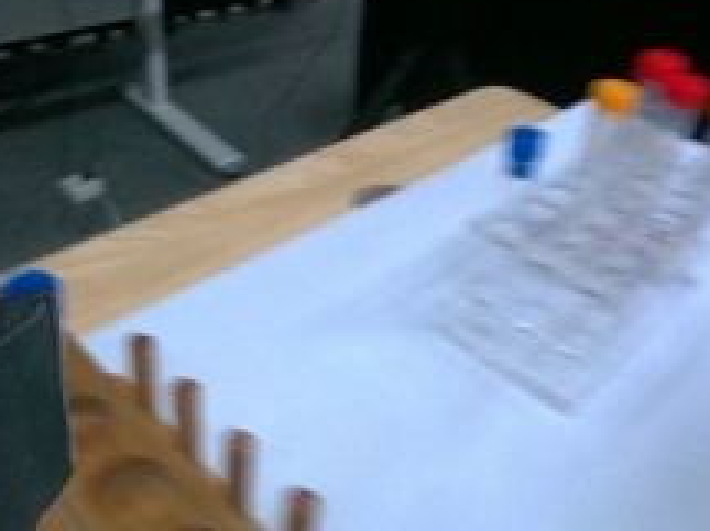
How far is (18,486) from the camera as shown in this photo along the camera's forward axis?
0.250 feet

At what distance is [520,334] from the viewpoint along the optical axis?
388 mm

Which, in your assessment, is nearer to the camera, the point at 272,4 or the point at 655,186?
the point at 655,186

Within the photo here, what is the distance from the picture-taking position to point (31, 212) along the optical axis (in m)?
1.48

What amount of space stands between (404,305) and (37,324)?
12.93 inches

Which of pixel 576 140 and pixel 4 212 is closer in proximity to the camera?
pixel 576 140

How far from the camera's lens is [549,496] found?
30.9 cm

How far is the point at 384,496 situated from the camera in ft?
0.98

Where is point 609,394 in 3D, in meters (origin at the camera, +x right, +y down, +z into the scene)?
(0.128, 0.065, 0.362)

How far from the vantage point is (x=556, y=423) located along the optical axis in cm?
34.2

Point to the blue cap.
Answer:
[31,285]

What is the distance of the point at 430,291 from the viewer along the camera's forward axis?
0.41 m

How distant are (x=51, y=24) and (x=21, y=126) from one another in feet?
0.94

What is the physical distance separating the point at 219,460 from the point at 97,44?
215.6 cm

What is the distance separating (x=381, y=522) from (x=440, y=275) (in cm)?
17.2

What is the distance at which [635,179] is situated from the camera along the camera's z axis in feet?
1.29

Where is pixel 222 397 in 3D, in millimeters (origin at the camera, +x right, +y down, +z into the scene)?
(-62, 63, 335)

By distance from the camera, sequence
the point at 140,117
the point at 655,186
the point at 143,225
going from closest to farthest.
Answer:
the point at 655,186 < the point at 143,225 < the point at 140,117
